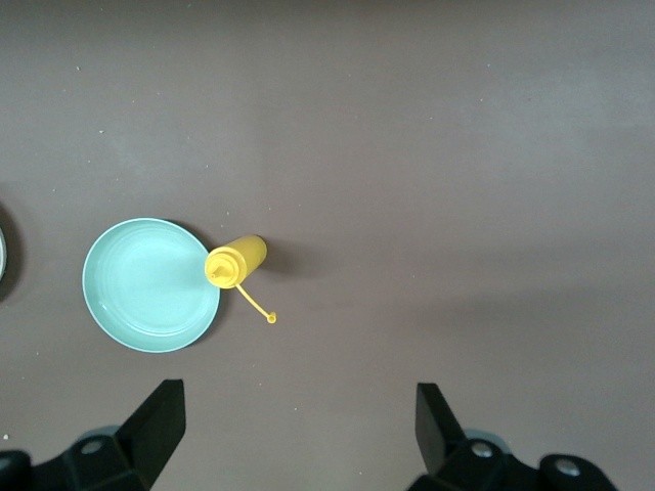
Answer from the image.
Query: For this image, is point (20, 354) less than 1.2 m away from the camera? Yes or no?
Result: yes
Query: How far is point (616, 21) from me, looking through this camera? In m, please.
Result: 0.523 m
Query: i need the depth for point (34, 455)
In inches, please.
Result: 25.1 in
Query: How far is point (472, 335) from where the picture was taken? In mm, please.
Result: 592 mm
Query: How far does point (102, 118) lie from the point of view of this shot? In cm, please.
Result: 55.3 cm
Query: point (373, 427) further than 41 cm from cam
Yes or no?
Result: yes
